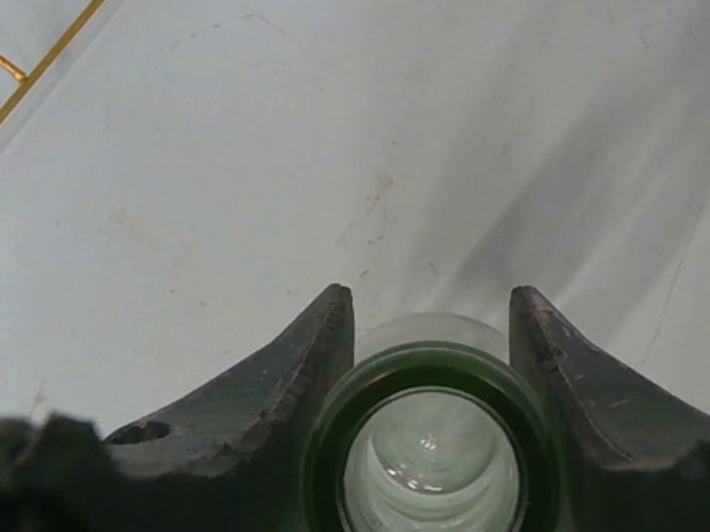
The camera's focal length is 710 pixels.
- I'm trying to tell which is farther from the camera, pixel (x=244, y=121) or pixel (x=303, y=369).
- Pixel (x=244, y=121), it's more distant.
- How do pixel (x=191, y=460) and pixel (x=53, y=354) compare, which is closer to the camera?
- Pixel (x=191, y=460) sits closer.
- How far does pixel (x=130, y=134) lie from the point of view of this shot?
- Pixel (x=130, y=134) sits about 42.7 cm away.
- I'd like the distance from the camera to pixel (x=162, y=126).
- The depth is 42.5 cm.
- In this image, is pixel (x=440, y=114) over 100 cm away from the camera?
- no
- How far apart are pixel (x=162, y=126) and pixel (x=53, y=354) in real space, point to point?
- Straight line: 14.0 cm.
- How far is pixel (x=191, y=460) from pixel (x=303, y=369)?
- Straight line: 3.4 cm.
